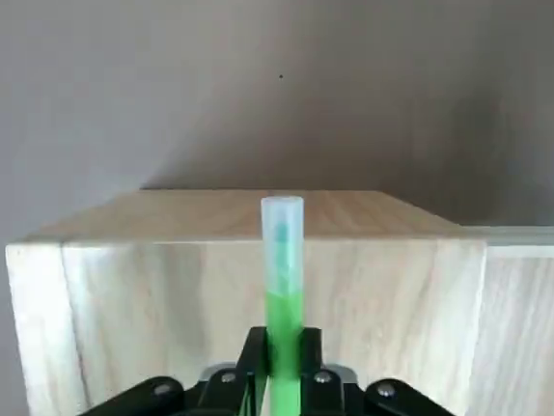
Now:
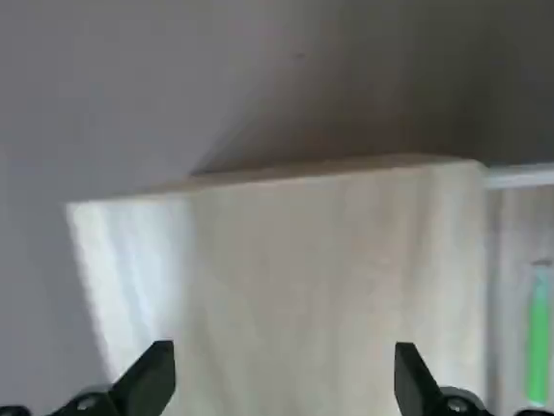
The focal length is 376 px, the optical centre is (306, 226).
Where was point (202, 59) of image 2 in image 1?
[167, 61]
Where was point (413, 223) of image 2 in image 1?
[413, 294]
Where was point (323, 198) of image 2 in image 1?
[323, 261]
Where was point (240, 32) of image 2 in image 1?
[215, 39]
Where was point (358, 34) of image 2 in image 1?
[340, 63]
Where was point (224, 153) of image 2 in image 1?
[182, 169]
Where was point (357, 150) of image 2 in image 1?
[326, 181]
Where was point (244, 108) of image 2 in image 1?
[210, 122]
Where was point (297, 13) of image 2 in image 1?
[280, 31]
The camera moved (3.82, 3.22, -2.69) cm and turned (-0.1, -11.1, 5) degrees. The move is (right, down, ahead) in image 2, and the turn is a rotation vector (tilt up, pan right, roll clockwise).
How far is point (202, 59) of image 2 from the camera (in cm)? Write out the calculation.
Same point in image 1: (167, 61)
Lens distortion: small
With the camera's turn undone = (167, 61) rotated by (0.1, 11.1, -5) degrees = (232, 78)
Shift in x = 232 - 202 = 30 px
Pixels from centre = 232 - 306 = -74 px
Depth = (focal length · move right - pixels from centre · move ahead) / shift = (376 · 3.82 - (-74) · (-2.69)) / 30 = (1436.32 - 199.06) / 30 = 1237.26 / 30 = 41.2 cm
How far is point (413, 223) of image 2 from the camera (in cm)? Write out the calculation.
Same point in image 1: (413, 294)
Lens distortion: small
With the camera's turn undone = (413, 294) rotated by (0.1, 11.1, -5) degrees = (504, 285)
Shift in x = 504 - 413 = 91 px
Pixels from centre = 504 - 306 = 198 px
Depth = (focal length · move right - pixels from centre · move ahead) / shift = (376 · 3.82 - 198 · (-2.69)) / 91 = (1436.32 - (-532.62)) / 91 = 1968.94 / 91 = 21.6 cm
